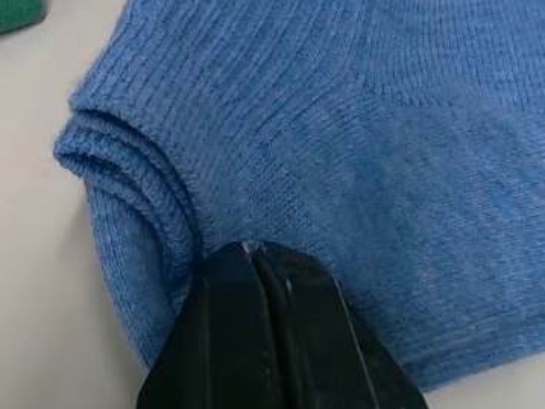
What distance separates the spot at pixel (319, 70) from the camera, in centimeters? Reply in plain English.
In this image, the depth of the spot at pixel (319, 70) is roughly 10.9 cm.
is the spot at pixel (146, 47) nearer to camera compared to the spot at pixel (406, 32)
Answer yes or no.
Yes
What depth would a depth sensor at the camera report for the spot at pixel (257, 26), in centimeters? Reply in plain English.
Seen from the camera, the spot at pixel (257, 26) lies at a depth of 10.5 cm.
Between the spot at pixel (283, 199) and the spot at pixel (319, 70), how far is it, in centimeters? Reply in plain English.
The distance of the spot at pixel (319, 70) from the spot at pixel (283, 199) is about 2.5 cm.
which one is more distant the spot at pixel (213, 87) or the spot at pixel (11, 155)
Reply in plain English.
Of the pair the spot at pixel (213, 87) and the spot at pixel (11, 155), the one farther out is the spot at pixel (11, 155).
Would you say the spot at pixel (283, 199) lies more than 4 cm from where the camera is? Answer yes or no.
Yes
How far are the spot at pixel (146, 47) and the spot at pixel (11, 155) from each other, in centimeters? Reply in plain English.
From the spot at pixel (146, 47) to the spot at pixel (11, 155) it is 5.1 cm.
